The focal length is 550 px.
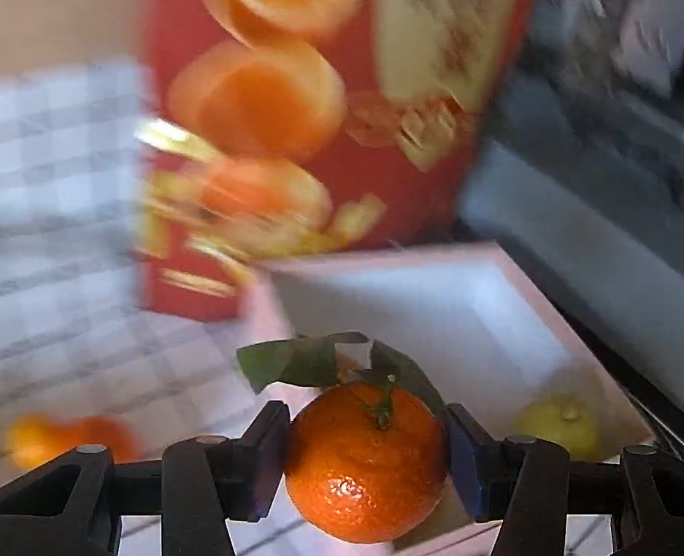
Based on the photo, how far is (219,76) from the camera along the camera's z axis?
10.93 inches

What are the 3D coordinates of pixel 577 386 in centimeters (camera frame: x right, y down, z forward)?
(16.4, 7.6, 35.2)

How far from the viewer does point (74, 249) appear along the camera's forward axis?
340mm

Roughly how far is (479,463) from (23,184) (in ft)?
1.115

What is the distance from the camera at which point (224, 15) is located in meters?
0.257

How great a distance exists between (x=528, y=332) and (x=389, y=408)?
0.300 metres

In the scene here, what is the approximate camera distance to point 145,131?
299 mm

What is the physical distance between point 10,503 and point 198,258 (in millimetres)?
288

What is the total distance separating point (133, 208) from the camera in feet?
1.260

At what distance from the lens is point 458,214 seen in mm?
494

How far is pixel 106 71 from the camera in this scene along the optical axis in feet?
1.030

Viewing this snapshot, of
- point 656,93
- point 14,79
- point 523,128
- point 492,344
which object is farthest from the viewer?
point 523,128

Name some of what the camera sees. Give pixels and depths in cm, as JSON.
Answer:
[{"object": "leafy mandarin", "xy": [364, 462], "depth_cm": 11.8}]

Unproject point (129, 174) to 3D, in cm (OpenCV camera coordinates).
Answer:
(-15.3, -7.4, 36.8)

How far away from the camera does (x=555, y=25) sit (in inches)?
16.76

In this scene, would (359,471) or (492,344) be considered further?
(492,344)

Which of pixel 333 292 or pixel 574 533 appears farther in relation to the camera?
pixel 333 292

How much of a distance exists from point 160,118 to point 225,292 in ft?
0.424
